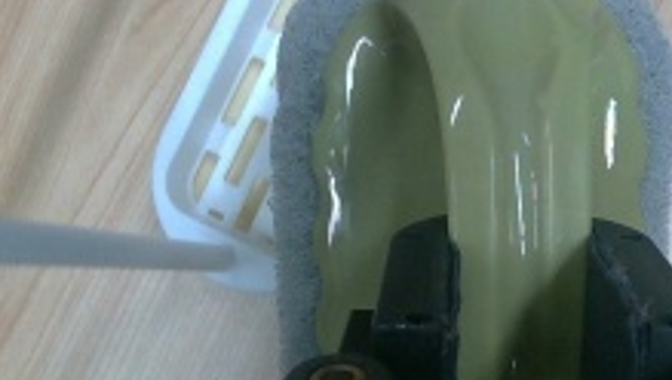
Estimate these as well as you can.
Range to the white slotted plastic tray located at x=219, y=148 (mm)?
Roughly 215 millimetres.
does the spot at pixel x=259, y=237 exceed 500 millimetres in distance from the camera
Nope.
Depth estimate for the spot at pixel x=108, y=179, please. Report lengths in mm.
Roughly 237 millimetres.
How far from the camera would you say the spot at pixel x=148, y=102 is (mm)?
Roughly 236 millimetres.
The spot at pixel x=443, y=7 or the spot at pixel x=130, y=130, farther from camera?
The spot at pixel x=130, y=130.
